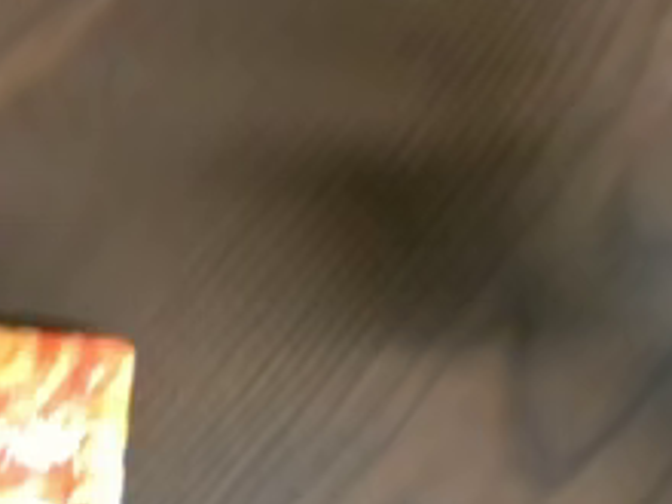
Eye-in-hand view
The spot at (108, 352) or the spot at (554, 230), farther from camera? spot at (554, 230)
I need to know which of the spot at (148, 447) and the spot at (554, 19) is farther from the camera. spot at (554, 19)
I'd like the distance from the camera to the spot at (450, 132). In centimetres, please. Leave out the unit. 37.8
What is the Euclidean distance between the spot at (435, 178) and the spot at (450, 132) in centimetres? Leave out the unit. 2.1
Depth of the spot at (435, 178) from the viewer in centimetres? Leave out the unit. 36.8
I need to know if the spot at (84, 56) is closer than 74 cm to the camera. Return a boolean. True
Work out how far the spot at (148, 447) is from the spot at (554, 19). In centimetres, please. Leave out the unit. 24.1
